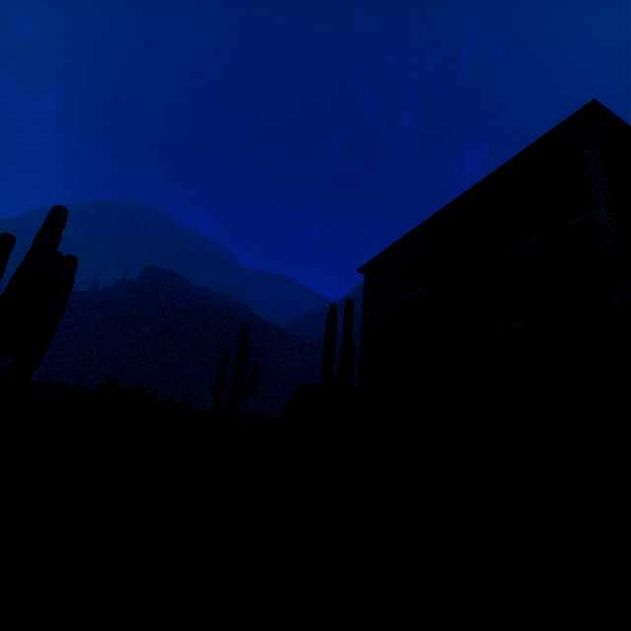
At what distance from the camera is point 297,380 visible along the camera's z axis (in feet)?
108

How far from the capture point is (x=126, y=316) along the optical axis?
32344mm

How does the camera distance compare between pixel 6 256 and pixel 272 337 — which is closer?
pixel 6 256

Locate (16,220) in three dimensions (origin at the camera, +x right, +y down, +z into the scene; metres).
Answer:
(-71.90, -22.86, 75.81)

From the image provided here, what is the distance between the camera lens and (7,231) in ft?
220

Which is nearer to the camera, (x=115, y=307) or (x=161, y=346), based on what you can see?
(x=161, y=346)

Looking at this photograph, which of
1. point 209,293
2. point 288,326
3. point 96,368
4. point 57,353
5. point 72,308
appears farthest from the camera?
point 288,326

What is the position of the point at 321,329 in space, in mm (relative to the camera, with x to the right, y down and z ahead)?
(1025, 2287, 50469)

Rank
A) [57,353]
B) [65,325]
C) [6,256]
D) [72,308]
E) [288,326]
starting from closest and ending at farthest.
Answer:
[6,256] → [57,353] → [65,325] → [72,308] → [288,326]

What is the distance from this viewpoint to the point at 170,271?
45.8 m

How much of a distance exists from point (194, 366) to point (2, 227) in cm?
7334

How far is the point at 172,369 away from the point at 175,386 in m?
2.89

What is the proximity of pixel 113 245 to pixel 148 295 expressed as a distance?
49.0 m

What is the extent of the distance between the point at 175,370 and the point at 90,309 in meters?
13.9

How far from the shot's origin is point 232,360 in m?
30.4

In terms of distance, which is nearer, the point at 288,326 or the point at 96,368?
the point at 96,368

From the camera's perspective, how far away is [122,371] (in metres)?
26.1

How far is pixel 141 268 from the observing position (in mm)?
68500

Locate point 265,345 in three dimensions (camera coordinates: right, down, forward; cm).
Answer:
(-538, 325, 3409)

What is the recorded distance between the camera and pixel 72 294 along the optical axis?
3678 cm

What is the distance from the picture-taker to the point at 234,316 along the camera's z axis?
35719mm

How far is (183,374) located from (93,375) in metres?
6.74

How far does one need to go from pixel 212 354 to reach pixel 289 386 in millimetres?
8073
